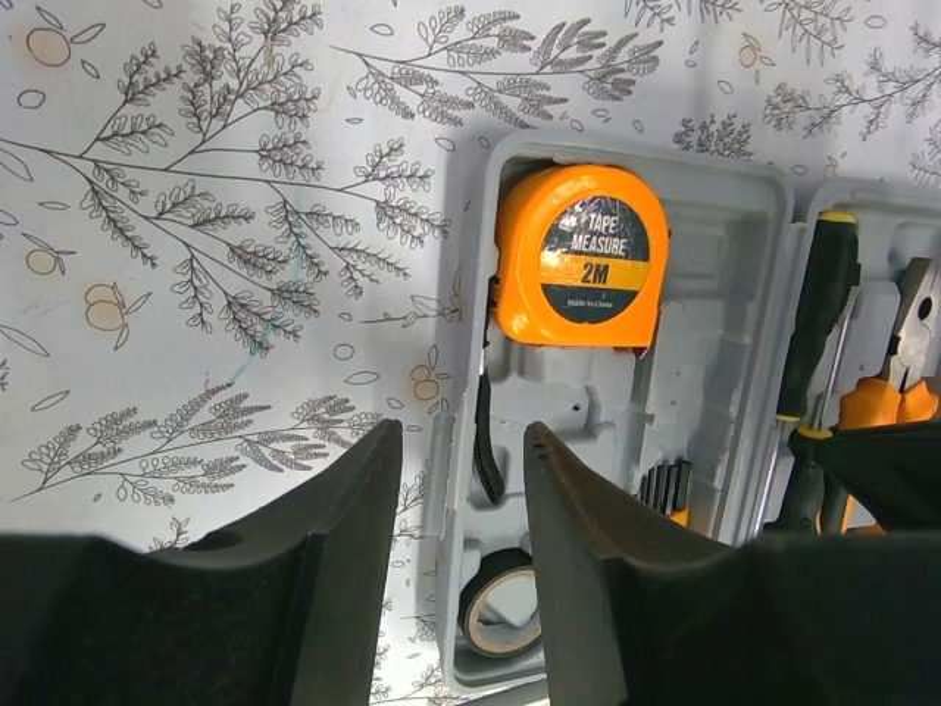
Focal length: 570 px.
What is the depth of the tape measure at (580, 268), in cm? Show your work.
Real size ≈ 5.7 cm
Endpoints: (578, 344), (584, 164)
Size in the image = sqrt((584 - 578)^2 + (344 - 164)^2) = 180 px
Depth = focal length * real size / size in the image = 570 * 5.7 / 180 = 18.1 cm
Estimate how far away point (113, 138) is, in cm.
15.3
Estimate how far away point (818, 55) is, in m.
0.22
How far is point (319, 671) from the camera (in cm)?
7.0
